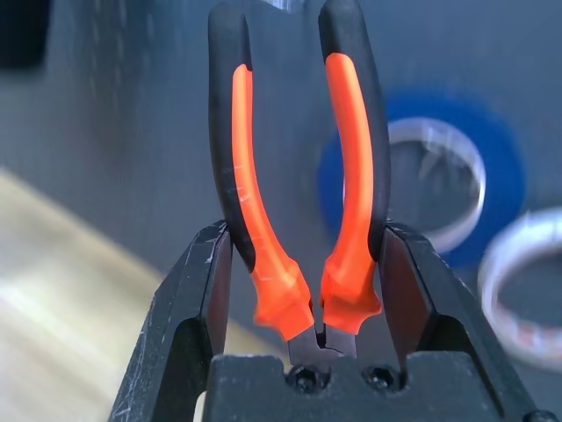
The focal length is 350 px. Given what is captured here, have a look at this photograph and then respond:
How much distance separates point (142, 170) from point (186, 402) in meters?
0.258

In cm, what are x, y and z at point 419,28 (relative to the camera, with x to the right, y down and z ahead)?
(7.6, -9.6, 18.2)

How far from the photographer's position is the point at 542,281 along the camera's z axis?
0.210 metres

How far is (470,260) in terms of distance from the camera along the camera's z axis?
213 millimetres

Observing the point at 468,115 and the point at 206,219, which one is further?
the point at 206,219

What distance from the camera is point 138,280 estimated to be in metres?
0.352

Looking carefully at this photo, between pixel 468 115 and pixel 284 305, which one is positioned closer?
pixel 284 305

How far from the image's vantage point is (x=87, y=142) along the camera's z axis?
32.5cm

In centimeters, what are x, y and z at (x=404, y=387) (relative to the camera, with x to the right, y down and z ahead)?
(2.4, 3.3, 6.5)

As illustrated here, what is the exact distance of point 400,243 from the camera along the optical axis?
11.0cm

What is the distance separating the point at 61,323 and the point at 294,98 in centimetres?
26.8

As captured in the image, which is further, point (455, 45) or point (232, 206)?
point (455, 45)

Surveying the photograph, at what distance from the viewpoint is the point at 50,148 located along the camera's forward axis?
0.349 meters

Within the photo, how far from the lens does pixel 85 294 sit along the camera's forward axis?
322 mm

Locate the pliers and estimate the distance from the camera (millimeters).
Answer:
[353,145], 117 millimeters

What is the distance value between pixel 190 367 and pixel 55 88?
1.055ft

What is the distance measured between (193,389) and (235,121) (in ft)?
0.271

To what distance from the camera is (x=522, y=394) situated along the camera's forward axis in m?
0.068
